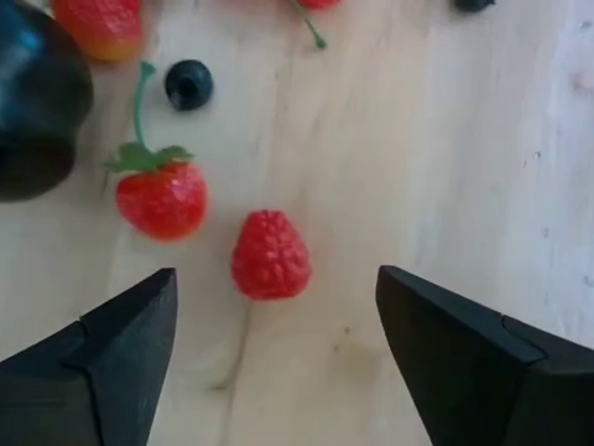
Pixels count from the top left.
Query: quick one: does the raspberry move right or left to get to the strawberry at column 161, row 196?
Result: left
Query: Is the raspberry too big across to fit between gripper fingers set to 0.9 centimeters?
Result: Yes.
